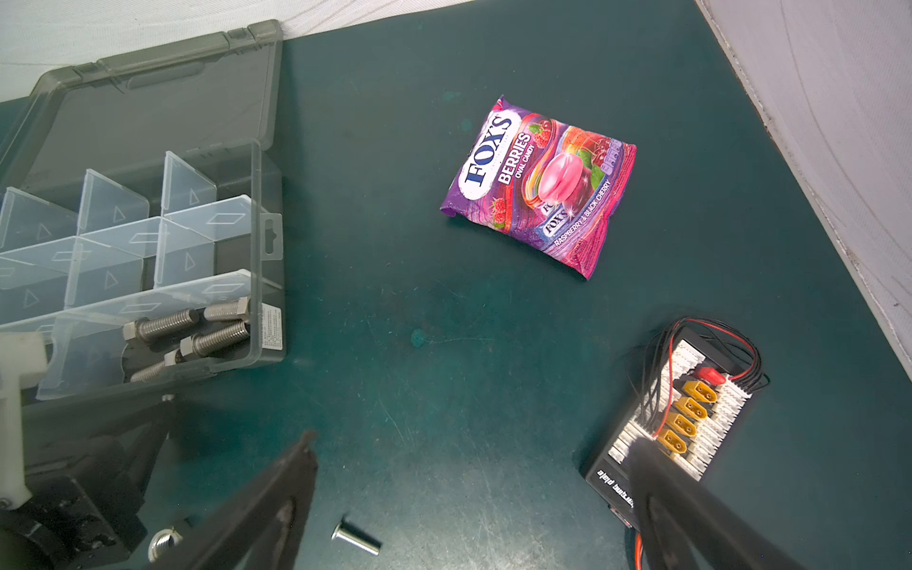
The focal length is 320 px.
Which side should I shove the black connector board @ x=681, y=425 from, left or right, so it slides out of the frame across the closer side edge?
left
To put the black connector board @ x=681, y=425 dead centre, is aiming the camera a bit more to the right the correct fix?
yes
